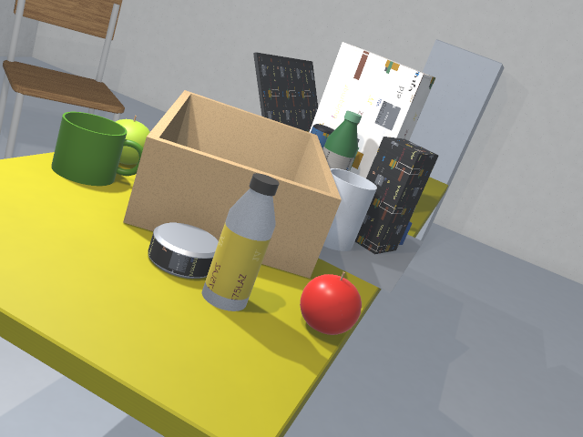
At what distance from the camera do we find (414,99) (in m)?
1.080

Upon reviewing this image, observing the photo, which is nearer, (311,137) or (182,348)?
(182,348)

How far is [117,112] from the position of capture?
2481 millimetres

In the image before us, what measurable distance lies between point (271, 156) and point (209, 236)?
16.30 inches

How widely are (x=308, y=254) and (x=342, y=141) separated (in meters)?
0.337

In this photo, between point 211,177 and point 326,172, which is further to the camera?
point 326,172

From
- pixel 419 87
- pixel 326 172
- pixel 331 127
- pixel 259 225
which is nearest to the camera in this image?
pixel 259 225

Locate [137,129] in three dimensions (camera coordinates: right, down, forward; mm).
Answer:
(-248, -143, 952)

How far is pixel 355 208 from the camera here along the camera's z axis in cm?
92.6

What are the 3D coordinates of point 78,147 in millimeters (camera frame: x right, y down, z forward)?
(-297, -100, 827)

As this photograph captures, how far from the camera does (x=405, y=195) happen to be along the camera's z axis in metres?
0.970

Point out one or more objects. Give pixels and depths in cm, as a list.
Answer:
- mug [91,149]: 83.0 cm
- can [182,249]: 68.3 cm
- bottle [242,246]: 63.5 cm
- box [394,192]: 96.3 cm

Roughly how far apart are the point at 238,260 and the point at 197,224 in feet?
0.518

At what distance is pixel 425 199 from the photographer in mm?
1506

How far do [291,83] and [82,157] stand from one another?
79.1 cm

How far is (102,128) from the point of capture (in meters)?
0.907

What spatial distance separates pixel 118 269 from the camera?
0.664 meters

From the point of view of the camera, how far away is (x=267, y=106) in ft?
4.513
